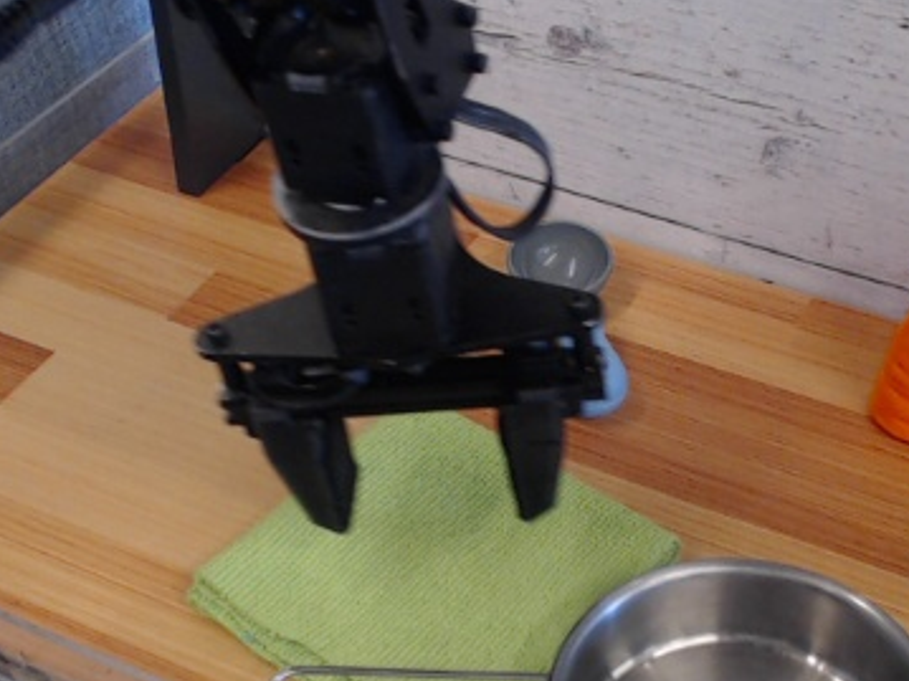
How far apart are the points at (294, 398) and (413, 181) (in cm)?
7.7
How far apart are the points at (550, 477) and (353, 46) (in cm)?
12.9
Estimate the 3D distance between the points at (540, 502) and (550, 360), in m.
0.046
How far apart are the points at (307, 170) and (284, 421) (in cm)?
7.6
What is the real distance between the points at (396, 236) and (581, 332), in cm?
5.8
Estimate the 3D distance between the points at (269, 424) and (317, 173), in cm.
7.8
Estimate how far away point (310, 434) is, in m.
0.398
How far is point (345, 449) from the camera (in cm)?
43.7
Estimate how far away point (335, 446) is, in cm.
42.5
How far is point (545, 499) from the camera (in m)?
0.415
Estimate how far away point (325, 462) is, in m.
0.412
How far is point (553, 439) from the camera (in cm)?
39.6
